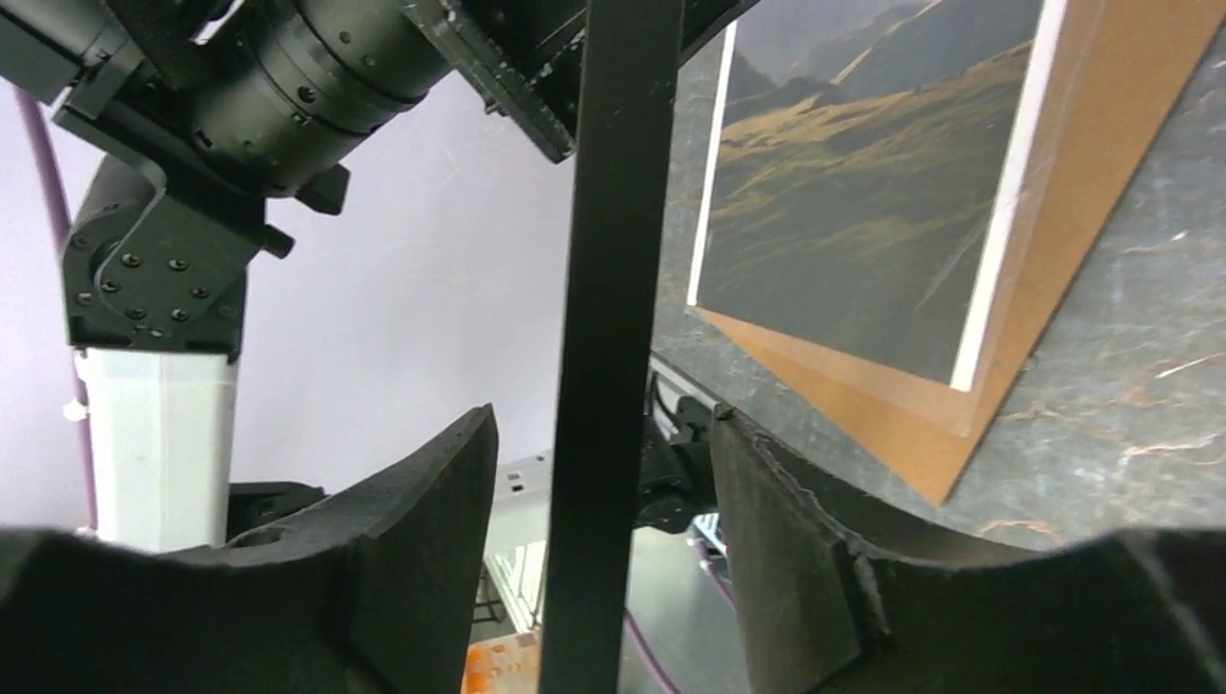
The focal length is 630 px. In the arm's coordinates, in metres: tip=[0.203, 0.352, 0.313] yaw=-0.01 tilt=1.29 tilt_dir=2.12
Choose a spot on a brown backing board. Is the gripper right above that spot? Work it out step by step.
Brown backing board: at (1125, 73)
Where the gripper would land: (1171, 403)
Error right in the image ≈ -0.007 m
Error up in the image ≈ 0.163 m
Image right, in the arm's axes = (cos(yaw), sin(yaw)) = (cos(-0.01), sin(-0.01)) = (1.000, -0.010)
Image up, in the arm's axes = (-sin(yaw), cos(yaw)) = (0.010, 1.000)
Move = error right · image right + error up · image up = -0.007 · (1.000, -0.010) + 0.163 · (0.010, 1.000) = (-0.005, 0.163) m
New position = tip + move = (0.203, 0.352) + (-0.005, 0.163) = (0.198, 0.515) m
Distance to move = √((-0.005)² + 0.163²) = 0.163 m
Lined up (within 0.02 m)? 0.163 ≥ 0.02, so no
